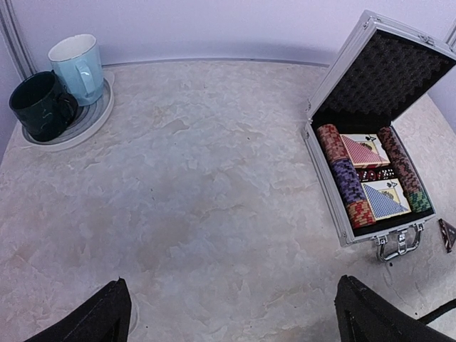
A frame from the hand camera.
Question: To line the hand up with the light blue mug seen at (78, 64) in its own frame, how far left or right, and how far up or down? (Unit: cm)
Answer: left 21.9 centimeters / up 9.6 centimeters

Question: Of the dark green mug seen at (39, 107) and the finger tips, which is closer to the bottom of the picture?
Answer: the finger tips

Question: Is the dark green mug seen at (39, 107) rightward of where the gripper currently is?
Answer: nope

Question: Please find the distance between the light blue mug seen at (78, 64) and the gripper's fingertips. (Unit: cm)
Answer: 36.6 centimeters

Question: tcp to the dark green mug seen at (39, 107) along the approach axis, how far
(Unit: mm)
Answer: 233 millimeters

